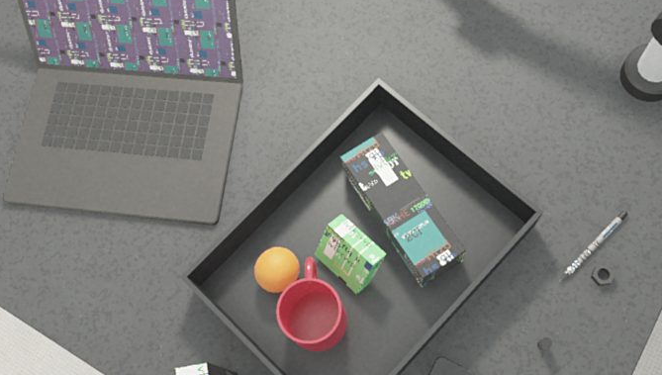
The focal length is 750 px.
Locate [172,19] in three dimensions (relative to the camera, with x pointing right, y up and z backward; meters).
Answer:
(-0.239, 0.254, -1.125)

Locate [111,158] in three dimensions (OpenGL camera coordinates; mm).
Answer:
(-342, 45, -1162)

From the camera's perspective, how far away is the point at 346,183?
1.122 meters

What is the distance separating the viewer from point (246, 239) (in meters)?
1.110

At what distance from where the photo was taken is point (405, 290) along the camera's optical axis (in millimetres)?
1065

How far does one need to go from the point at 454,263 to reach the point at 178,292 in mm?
401

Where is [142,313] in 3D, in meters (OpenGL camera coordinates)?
(-0.274, -0.183, -1.094)

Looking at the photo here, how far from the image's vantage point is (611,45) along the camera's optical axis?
3.783 feet

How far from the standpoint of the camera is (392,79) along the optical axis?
1.170 metres

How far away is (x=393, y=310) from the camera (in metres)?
1.058

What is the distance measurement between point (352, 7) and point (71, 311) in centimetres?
64.3

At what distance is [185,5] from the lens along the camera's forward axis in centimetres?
110.6

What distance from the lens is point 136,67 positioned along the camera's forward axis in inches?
46.95

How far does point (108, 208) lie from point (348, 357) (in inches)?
16.80

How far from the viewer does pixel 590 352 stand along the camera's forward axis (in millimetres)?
1018
